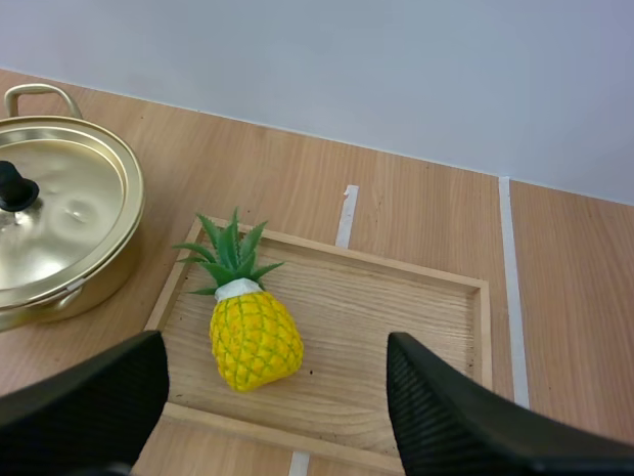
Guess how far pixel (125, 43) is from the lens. 39.8 cm
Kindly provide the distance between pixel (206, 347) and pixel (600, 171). 42.6 cm
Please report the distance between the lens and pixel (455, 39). 32.7 cm
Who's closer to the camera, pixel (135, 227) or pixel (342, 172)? pixel (135, 227)
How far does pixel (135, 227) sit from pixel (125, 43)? 22.7 cm
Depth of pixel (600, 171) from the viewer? 40.8 cm
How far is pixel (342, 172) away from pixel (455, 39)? 16.2 cm
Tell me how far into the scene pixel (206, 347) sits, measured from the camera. 30.4 cm
